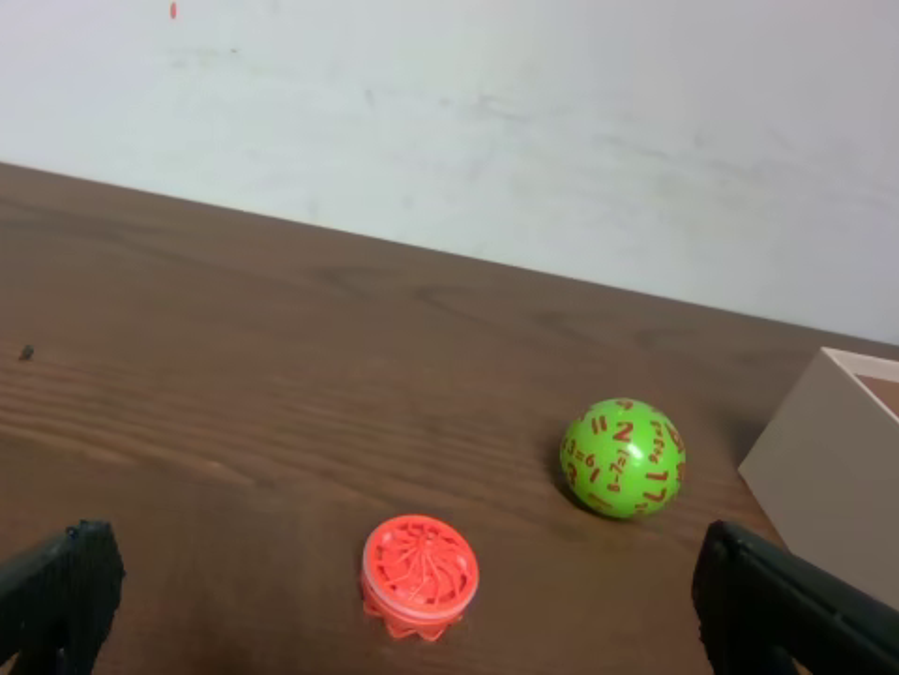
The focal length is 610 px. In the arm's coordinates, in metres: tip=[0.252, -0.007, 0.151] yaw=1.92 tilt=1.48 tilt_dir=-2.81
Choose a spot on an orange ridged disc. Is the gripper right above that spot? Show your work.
Orange ridged disc: pixel (422, 574)
Going straight down, the gripper lands: below the image
Error right in the image ≈ 0.042 m
Error up in the image ≈ 0.106 m
Image right, in the arm's axes = (cos(yaw), sin(yaw)) = (cos(1.92), sin(1.92)) = (-0.342, 0.940)
Image up, in the arm's axes = (-sin(yaw), cos(yaw)) = (-0.940, -0.342)
Move = error right × image right + error up × image up = 0.042 × (-0.342, 0.940) + 0.106 × (-0.940, -0.342) = (-0.114, 0.003) m
New position = tip + move = (0.252, -0.007) + (-0.114, 0.003) = (0.138, -0.004) m
Distance to move = √((-0.114)² + 0.003²) = 0.114 m
Lined up (within 0.02 m)? 0.114 ≥ 0.02, so no
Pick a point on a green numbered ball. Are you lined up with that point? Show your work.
Green numbered ball: pixel (620, 460)
Going straight down, the gripper lands: below the image
Error right in the image ≈ 0.143 m
Error up in the image ≈ 0.174 m
Image right, in the arm's axes = (cos(yaw), sin(yaw)) = (cos(1.92), sin(1.92)) = (-0.342, 0.940)
Image up, in the arm's axes = (-sin(yaw), cos(yaw)) = (-0.940, -0.342)
Move = error right × image right + error up × image up = 0.143 × (-0.342, 0.940) + 0.174 × (-0.940, -0.342) = (-0.212, 0.075) m
New position = tip + move = (0.252, -0.007) + (-0.212, 0.075) = (0.040, 0.068) m
Distance to move = √((-0.212)² + 0.075²) = 0.225 m
Lined up (within 0.02 m)? 0.225 ≥ 0.02, so no
